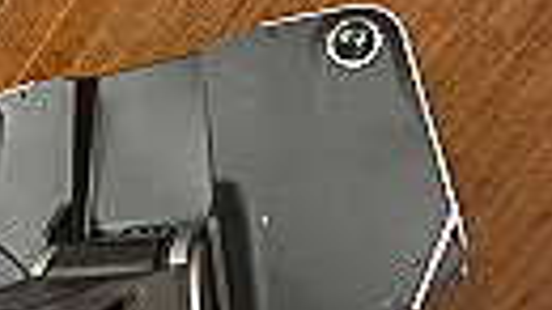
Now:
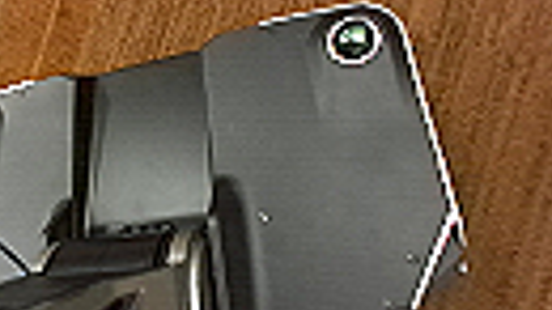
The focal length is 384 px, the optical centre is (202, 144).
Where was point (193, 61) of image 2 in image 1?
on the gripper
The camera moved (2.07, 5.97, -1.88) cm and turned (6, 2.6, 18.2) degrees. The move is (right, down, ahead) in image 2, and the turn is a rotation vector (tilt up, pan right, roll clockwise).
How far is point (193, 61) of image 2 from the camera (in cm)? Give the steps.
Match in image 1: it moves with the camera, so can't triangulate
Depth ≈ 50.8 cm
